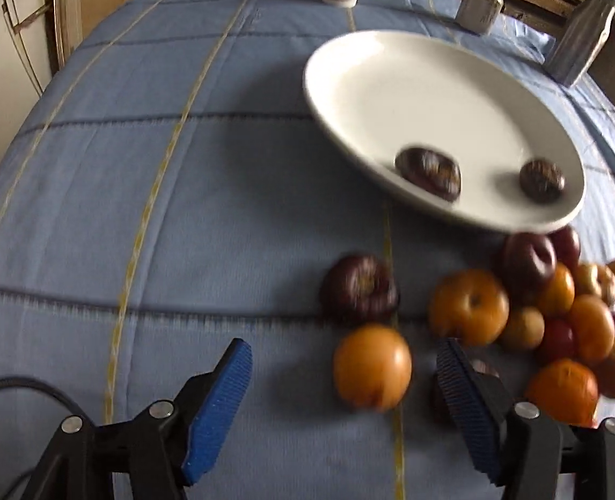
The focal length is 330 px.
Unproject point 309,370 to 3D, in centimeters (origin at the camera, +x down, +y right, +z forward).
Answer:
(6.2, 0.0, 16.3)

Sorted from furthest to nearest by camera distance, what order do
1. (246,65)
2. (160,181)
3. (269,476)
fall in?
1. (246,65)
2. (160,181)
3. (269,476)

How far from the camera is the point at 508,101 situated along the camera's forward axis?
0.912ft

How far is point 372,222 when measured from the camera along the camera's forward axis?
209 mm

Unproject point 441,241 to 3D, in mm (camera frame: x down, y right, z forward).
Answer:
(-6, 88, 206)

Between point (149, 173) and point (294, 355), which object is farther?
point (149, 173)

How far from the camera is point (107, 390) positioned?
0.485ft

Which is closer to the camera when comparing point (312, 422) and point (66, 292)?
point (312, 422)

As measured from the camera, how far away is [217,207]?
8.18 inches

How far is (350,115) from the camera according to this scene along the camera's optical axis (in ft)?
0.794

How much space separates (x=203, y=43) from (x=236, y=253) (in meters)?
0.284

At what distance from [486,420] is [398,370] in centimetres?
7.5

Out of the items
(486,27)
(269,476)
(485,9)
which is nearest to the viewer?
(269,476)

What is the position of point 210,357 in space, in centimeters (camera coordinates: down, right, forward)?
(5.6, -5.2, 16.3)

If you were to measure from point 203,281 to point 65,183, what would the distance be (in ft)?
0.509

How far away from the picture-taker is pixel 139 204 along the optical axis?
205 millimetres

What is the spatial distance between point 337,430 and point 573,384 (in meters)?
0.130

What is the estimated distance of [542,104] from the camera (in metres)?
0.256

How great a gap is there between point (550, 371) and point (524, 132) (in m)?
0.240

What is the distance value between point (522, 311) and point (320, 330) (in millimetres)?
120

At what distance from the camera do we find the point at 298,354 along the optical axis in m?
0.167

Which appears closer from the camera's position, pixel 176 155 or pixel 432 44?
pixel 176 155

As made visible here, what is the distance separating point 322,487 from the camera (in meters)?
0.133
